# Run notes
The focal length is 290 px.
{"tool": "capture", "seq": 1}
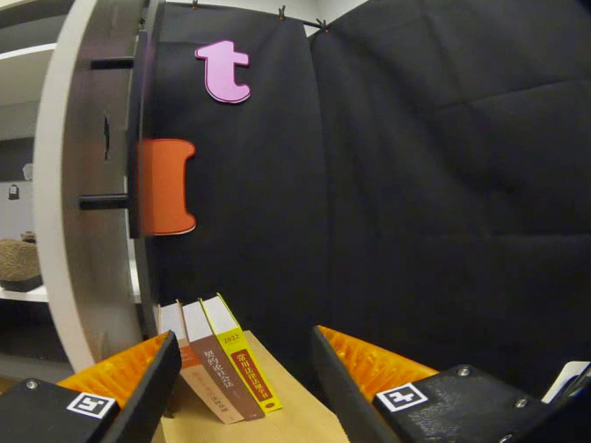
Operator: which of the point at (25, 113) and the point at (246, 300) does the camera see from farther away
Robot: the point at (246, 300)
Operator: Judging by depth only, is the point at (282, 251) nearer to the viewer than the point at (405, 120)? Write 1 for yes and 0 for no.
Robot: 0
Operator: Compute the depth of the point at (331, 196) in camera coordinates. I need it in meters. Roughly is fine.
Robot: 1.08 m
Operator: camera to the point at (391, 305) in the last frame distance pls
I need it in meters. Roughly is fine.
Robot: 0.87 m
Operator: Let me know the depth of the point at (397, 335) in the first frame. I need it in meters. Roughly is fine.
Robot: 0.84 m
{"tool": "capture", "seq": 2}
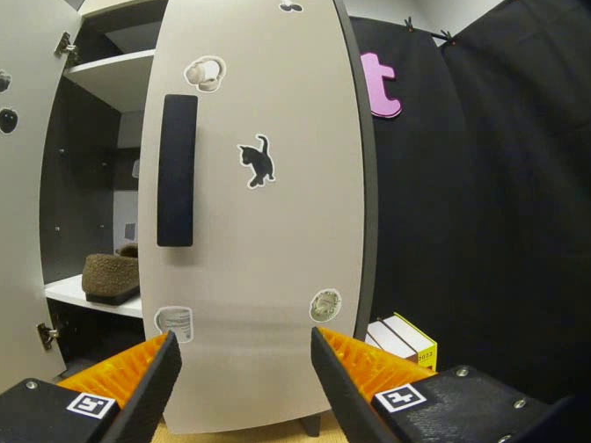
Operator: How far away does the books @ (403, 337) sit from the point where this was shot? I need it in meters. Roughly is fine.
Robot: 0.45 m
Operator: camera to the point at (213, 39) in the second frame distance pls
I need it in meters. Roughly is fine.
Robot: 0.33 m
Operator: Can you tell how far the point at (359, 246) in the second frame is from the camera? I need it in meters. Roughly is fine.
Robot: 0.36 m
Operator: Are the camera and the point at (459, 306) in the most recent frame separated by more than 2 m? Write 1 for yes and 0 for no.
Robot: 0
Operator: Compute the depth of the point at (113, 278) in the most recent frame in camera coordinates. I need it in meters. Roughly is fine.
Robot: 0.34 m
